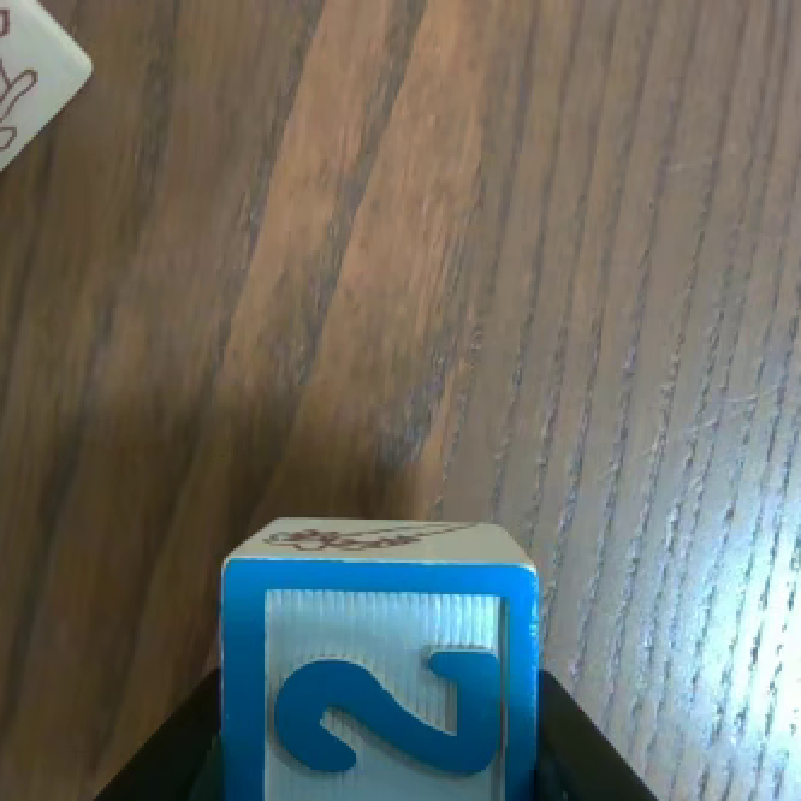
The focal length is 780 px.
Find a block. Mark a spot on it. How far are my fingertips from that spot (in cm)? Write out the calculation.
Where the fingertips would meet: at (362, 710), depth ≈ 9.5 cm
Block: at (378, 609), depth ≈ 7.2 cm
Forward = object depth − fingertip depth = 7.2 − 9.5 = -2.3 cm
Right of the fingertips ≈ 0.2 cm
Down from the fingertips ≈ -1.8 cm
Straight-line distance = √(forward² + right² + down²) = √((-2.3)² + 0.2² + (-1.8)²) = 2.9 cm
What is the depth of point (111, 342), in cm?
12.3
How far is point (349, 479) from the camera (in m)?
0.12
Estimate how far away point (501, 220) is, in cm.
11.8
